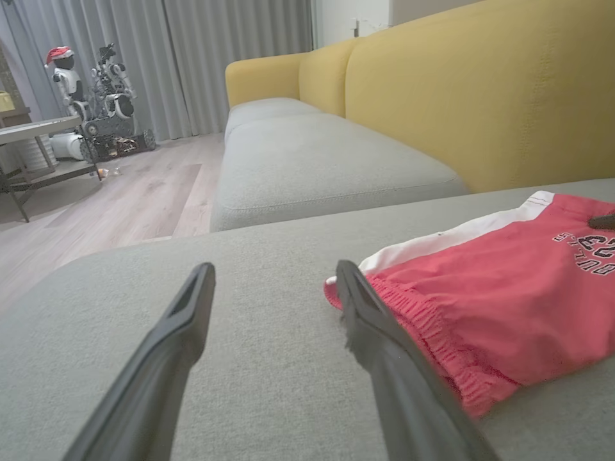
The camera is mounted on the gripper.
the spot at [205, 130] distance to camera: 3.50 m
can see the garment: YES
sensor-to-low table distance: 1.45 m
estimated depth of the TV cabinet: can't see any TV cabinet
